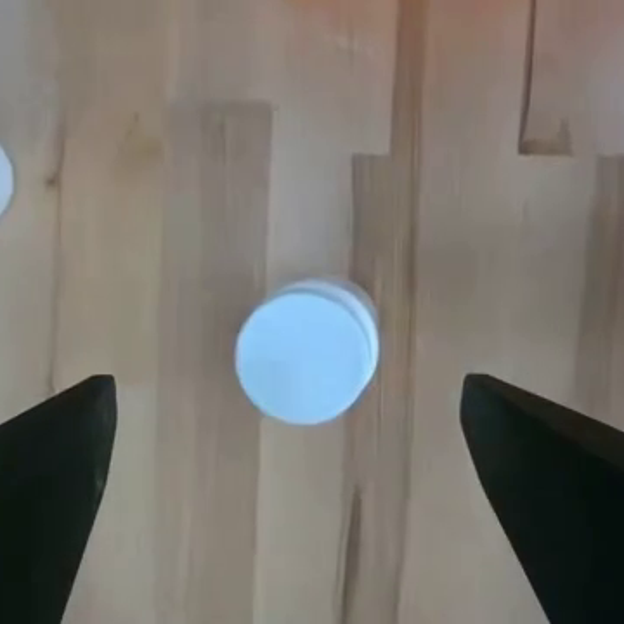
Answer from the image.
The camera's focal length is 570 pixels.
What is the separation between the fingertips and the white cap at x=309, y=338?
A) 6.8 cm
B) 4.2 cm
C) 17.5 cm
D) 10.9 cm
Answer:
B
